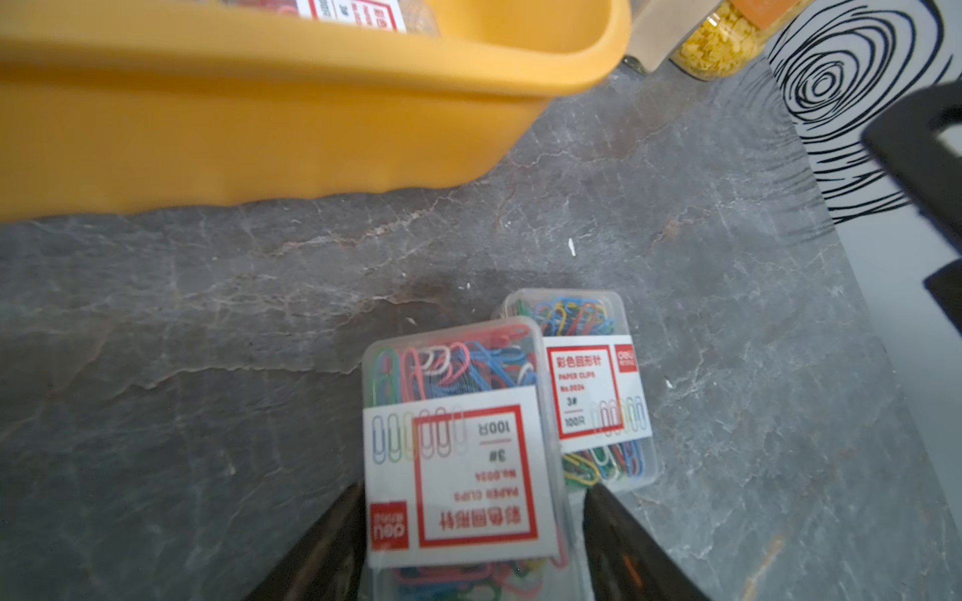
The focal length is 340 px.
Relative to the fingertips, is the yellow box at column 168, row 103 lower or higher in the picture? Higher.
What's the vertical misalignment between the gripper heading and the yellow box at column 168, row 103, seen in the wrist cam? 9.1 cm up.
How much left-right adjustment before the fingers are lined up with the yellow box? 5.3 cm to the left.
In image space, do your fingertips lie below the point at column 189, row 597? No.
